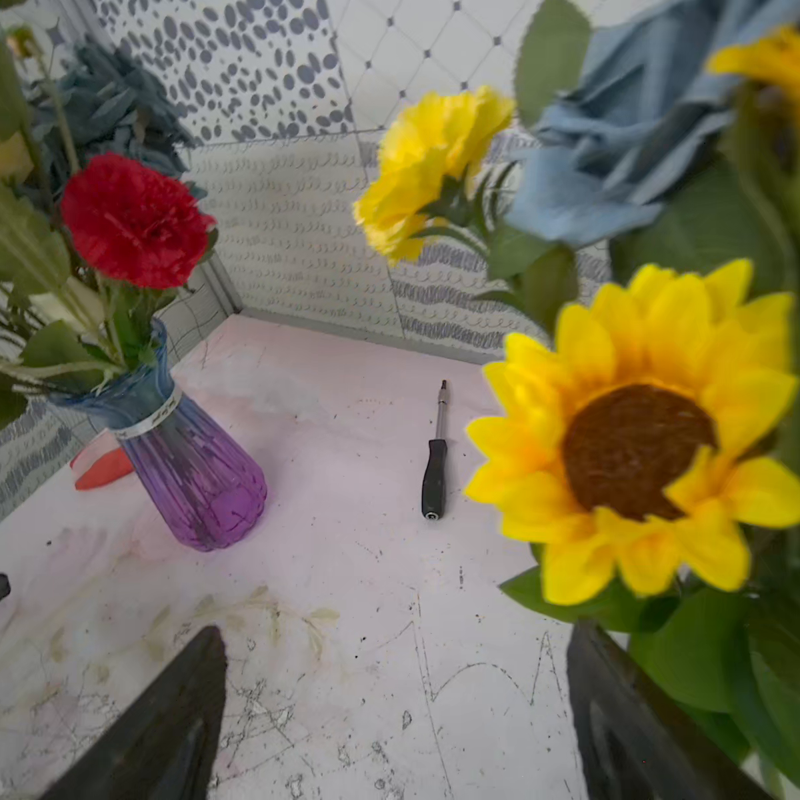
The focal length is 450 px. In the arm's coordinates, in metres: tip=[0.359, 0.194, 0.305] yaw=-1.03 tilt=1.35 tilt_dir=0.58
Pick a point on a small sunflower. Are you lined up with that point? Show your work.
Small sunflower: at (625, 473)
Where the gripper would land, going straight down: below the image
Error right in the image ≈ 0.055 m
Error up in the image ≈ 0.026 m
Image right, in the arm's axes = (cos(yaw), sin(yaw)) = (cos(-1.03), sin(-1.03)) = (0.515, -0.857)
Image up, in the arm's axes = (-sin(yaw), cos(yaw)) = (0.857, 0.515)
Move = error right · image right + error up · image up = 0.055 · (0.515, -0.857) + 0.026 · (0.857, 0.515) = (0.051, -0.034) m
New position = tip + move = (0.359, 0.194) + (0.051, -0.034) = (0.410, 0.160) m
Length of the move = √(0.051² + (-0.034)²) = 0.061 m
Lined up (within 0.02 m)? 0.061 ≥ 0.02, so no
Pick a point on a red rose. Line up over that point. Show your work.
Red rose: at (137, 223)
Where the gripper would land, going straight down: below the image
Error right in the image ≈ -0.129 m
Error up in the image ≈ 0.191 m
Image right, in the arm's axes = (cos(yaw), sin(yaw)) = (cos(-1.03), sin(-1.03)) = (0.515, -0.857)
Image up, in the arm's axes = (-sin(yaw), cos(yaw)) = (0.857, 0.515)
Move = error right · image right + error up · image up = -0.129 · (0.515, -0.857) + 0.191 · (0.857, 0.515) = (0.097, 0.209) m
New position = tip + move = (0.359, 0.194) + (0.097, 0.209) = (0.456, 0.403) m
Length of the move = √(0.097² + 0.209²) = 0.230 m
Already lined up (within 0.02 m)? 0.230 ≥ 0.02, so no
